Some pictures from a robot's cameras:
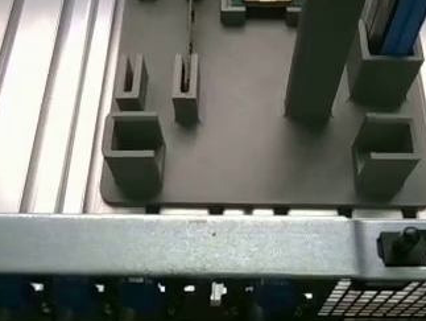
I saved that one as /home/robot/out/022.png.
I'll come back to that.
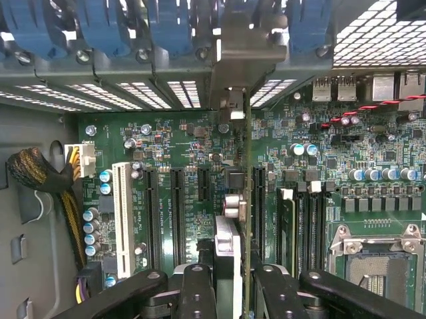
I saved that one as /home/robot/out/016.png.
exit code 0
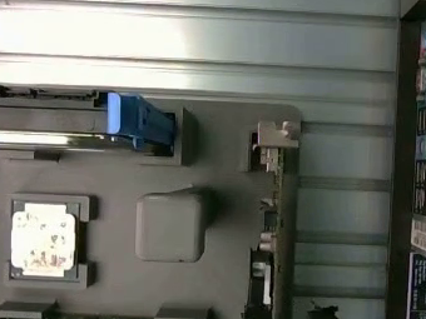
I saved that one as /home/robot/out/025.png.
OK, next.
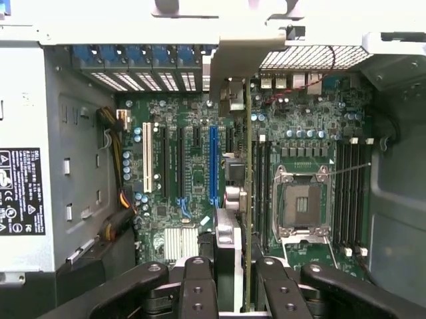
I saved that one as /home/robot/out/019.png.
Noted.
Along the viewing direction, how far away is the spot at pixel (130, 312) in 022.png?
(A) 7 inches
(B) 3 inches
A
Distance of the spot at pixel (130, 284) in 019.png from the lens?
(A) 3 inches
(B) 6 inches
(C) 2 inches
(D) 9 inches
A
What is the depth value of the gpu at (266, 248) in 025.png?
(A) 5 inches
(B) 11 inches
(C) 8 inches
B
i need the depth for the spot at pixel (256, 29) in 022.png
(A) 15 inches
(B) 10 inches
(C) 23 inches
A
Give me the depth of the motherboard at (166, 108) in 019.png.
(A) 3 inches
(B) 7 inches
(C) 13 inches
C
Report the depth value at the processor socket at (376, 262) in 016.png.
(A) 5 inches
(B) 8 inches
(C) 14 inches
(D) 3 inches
B
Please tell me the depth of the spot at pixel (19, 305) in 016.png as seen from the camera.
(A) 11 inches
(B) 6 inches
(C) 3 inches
B
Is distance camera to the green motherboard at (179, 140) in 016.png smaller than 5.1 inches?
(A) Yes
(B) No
B
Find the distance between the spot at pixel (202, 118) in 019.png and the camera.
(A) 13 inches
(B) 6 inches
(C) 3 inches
A
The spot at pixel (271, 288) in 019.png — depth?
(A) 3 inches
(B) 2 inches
A
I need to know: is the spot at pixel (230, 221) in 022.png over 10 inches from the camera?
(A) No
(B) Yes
A
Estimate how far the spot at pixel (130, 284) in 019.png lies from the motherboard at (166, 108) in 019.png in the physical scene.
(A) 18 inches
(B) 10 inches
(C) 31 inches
B
